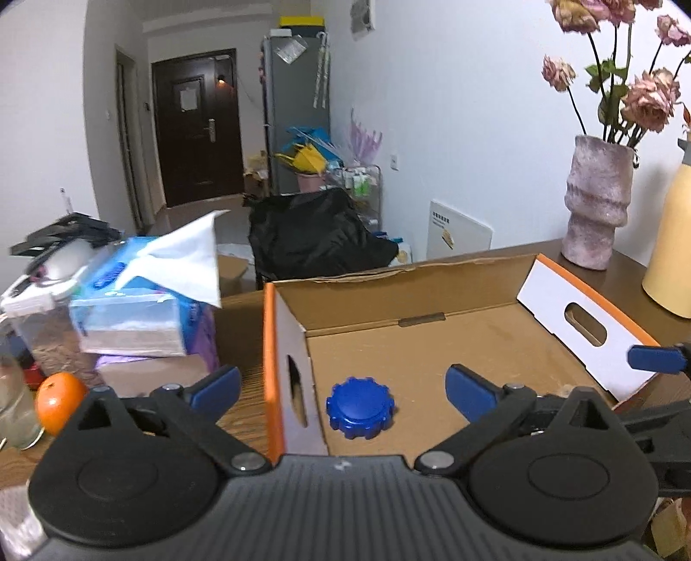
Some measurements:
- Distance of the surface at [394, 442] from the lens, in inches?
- The surface at [394, 442] sits about 8.9 inches away.
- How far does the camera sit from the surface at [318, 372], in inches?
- The camera is 11.6 inches from the surface at [318, 372].
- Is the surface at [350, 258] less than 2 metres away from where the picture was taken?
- yep
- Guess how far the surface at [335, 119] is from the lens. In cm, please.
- I'd say 243.0 centimetres.
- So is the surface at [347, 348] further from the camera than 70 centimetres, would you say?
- nope
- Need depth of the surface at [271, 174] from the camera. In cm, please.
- Depth: 273.8 centimetres.
